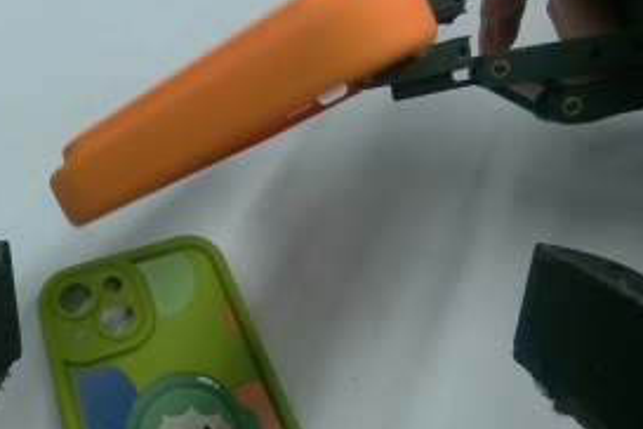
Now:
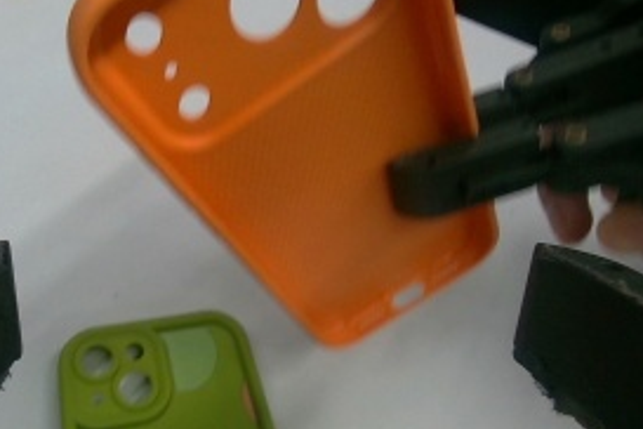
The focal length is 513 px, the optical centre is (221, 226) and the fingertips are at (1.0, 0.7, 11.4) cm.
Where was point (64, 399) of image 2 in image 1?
[49, 339]
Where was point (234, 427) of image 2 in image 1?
[220, 343]
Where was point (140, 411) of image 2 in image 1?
[125, 340]
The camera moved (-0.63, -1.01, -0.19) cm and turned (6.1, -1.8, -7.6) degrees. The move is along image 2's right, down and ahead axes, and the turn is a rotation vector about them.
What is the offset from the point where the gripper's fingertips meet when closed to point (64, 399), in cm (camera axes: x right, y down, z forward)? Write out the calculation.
Match in image 1: (49, 339)
Lens distortion: small
Without the rotation = (49, 339) rotated by (-6.1, 1.8, 7.6) degrees = (45, 373)
Parallax in y = 373 − 399 = -26 px
Pixels from centre = 373 − 226 = 147 px
Depth = (focal length × move down − pixels from centre × move ahead) ÷ parallax = (513 × (-1.01) − 147 × (-0.19)) ÷ (-26) = (-518.13 − (-27.93)) ÷ (-26) = -490.2 ÷ (-26) = 18.9 cm
Right of the camera = (x − centre x) × depth ÷ focal length = (64 − 221) × 18.9 ÷ 513 = -5.8 cm
Down from the camera = (y − centre y) × depth ÷ focal length = (399 − 226) × 18.9 ÷ 513 = 6.4 cm
Offset = (right, down, depth) − fingertips = (-5.8, 6.4, 18.9) − (1.0, 0.7, 11.4) = (-6.8, 5.7, 7.5) cm
Would closing now pinch that exact spot? no
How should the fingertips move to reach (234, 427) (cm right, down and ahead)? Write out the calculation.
Match in image 1: (220, 343)
Lens distortion: small
Without the rotation = (220, 343) rotated by (-6.1, 1.8, 7.6) degrees = (217, 402)
Parallax in y = 402 − 427 = -25 px
Pixels from centre = 402 − 226 = 176 px
Depth = (focal length × move down − pixels from centre × move ahead) ÷ parallax = (513 × (-1.01) − 176 × (-0.19)) ÷ (-25) = (-518.13 − (-33.44)) ÷ (-25) = -484.69 ÷ (-25) = 19.4 cm
Right of the camera = (x − centre x) × depth ÷ focal length = (234 − 221) × 19.4 ÷ 513 = 0.5 cm
Down from the camera = (y − centre y) × depth ÷ focal length = (427 − 226) × 19.4 ÷ 513 = 7.6 cm
Offset = (right, down, depth) − fingertips = (0.5, 7.6, 19.4) − (1.0, 0.7, 11.4) = (-0.5, 6.9, 8.0) cm
Would closing now pinch that exact spot? no
